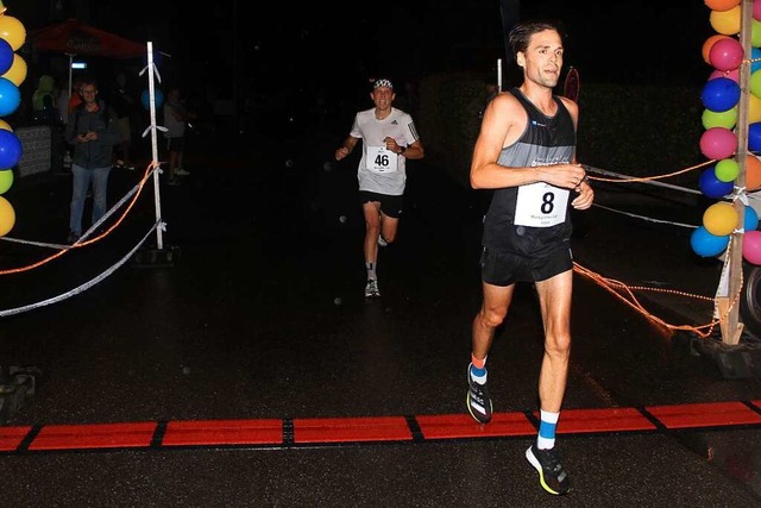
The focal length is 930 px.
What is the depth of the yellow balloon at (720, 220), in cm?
641.0
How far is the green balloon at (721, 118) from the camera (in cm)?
645.3
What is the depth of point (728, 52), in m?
6.211
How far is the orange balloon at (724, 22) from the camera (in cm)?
635.5
